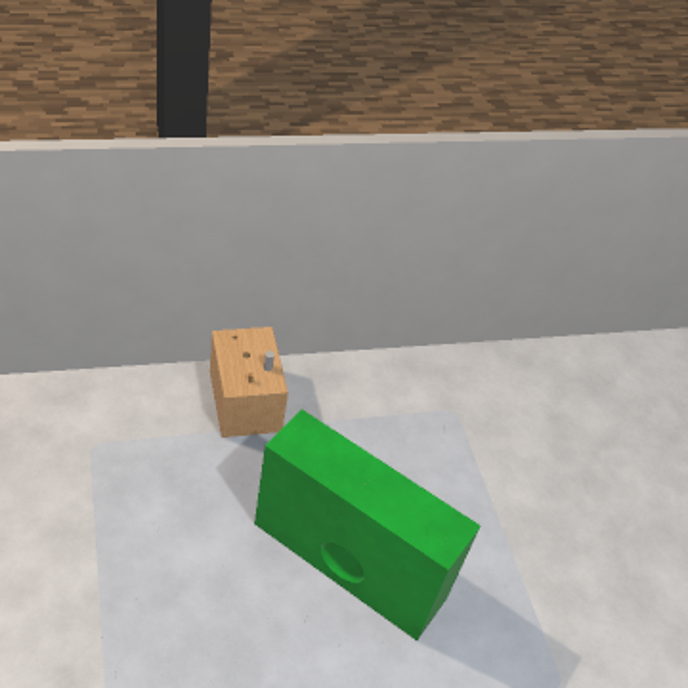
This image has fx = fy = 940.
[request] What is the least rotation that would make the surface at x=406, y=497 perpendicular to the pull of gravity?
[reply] Roughly 0°
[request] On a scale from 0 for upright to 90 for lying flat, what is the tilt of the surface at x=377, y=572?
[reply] Roughly 0°
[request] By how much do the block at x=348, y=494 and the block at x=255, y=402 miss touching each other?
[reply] Roughly 81 mm
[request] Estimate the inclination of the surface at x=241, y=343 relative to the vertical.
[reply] Roughly 90°
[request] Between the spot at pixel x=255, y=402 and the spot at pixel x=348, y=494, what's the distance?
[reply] Roughly 213 mm
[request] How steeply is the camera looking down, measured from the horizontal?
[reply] Roughly 46°
